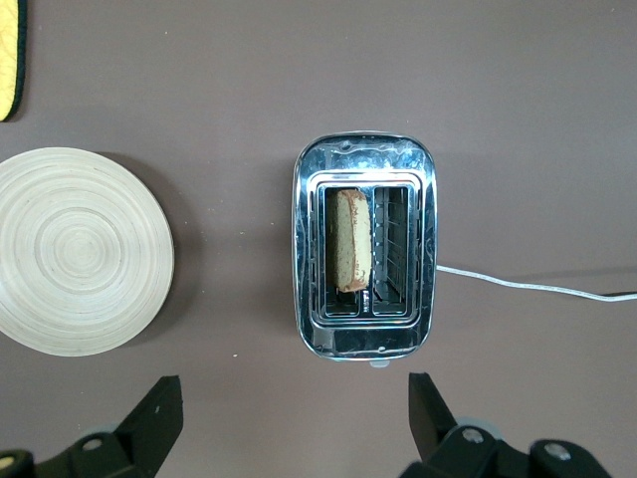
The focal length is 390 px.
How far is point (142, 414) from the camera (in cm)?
11.9
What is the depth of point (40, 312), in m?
0.572
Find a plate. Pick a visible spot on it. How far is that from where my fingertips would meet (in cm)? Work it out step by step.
Where the fingertips would meet: pixel (295, 380), depth ≈ 16.4 cm
Plate: pixel (87, 254), depth ≈ 57.2 cm
Ahead = object depth − fingertip depth = 57.2 − 16.4 = 40.8 cm
Right of the fingertips ≈ -33.9 cm
Down from the fingertips ≈ -3.9 cm
Total distance = √(ahead² + right² + down²) = √(40.8² + (-33.9)² + (-3.9)²) = 53.2 cm
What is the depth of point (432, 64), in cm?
56.0
